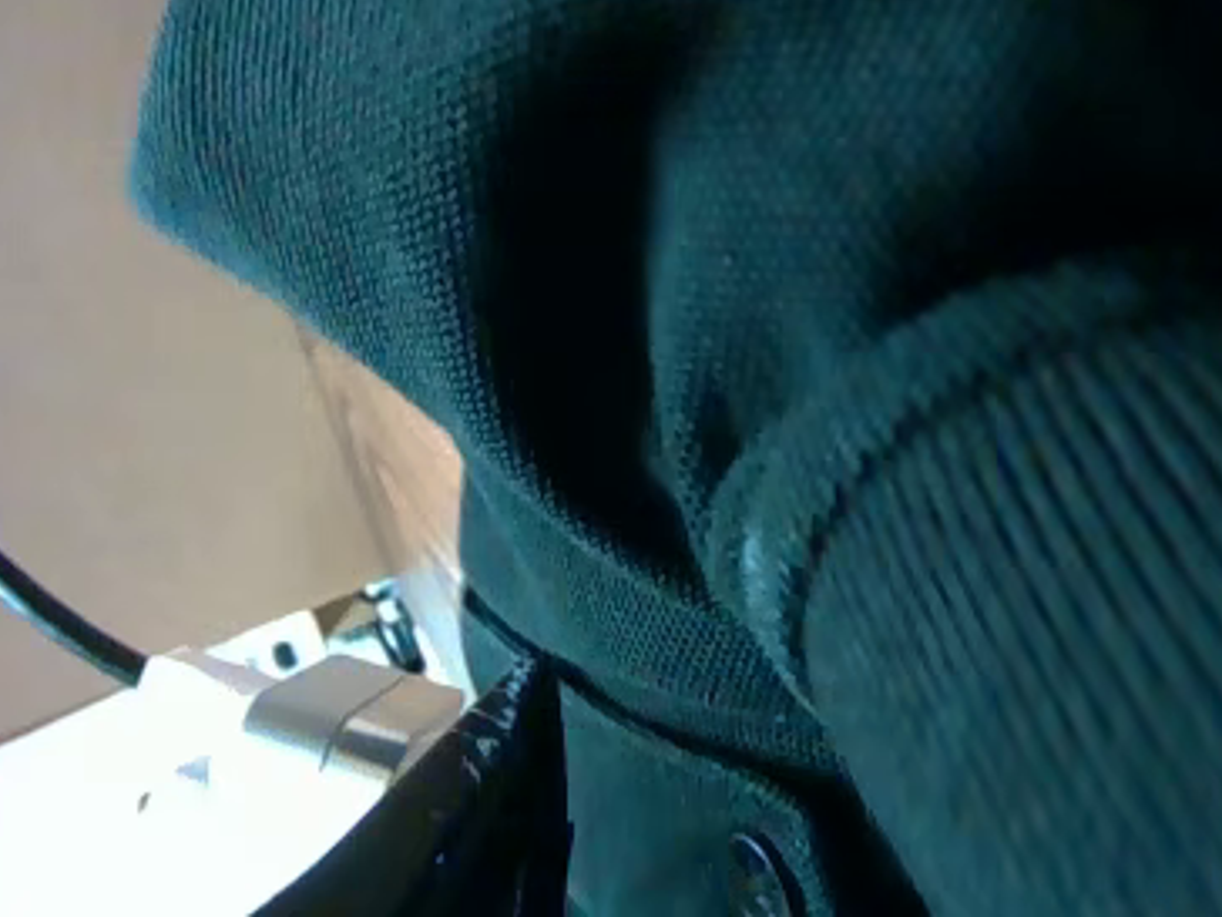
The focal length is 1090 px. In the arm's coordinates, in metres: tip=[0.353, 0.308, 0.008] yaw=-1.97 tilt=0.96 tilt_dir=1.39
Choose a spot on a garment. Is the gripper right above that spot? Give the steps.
Garment: pixel (1099, 293)
Spot straight below the gripper: (1017, 557)
Gap right in the image ≈ 0.011 m
Gap up in the image ≈ 0.043 m
Image right, in the arm's axes = (cos(yaw), sin(yaw)) = (cos(-1.97), sin(-1.97)) = (-0.389, -0.921)
Image up, in the arm's axes = (-sin(yaw), cos(yaw)) = (0.921, -0.389)
Move = gap right × image right + gap up × image up = 0.011 × (-0.389, -0.921) + 0.043 × (0.921, -0.389) = (0.035, -0.027) m
Goal = tip + move = (0.353, 0.308) + (0.035, -0.027) = (0.388, 0.281) m
Length of the move = √(0.035² + (-0.027)²) = 0.044 m
Lined up (within 0.02 m)? 0.044 ≥ 0.02, so no
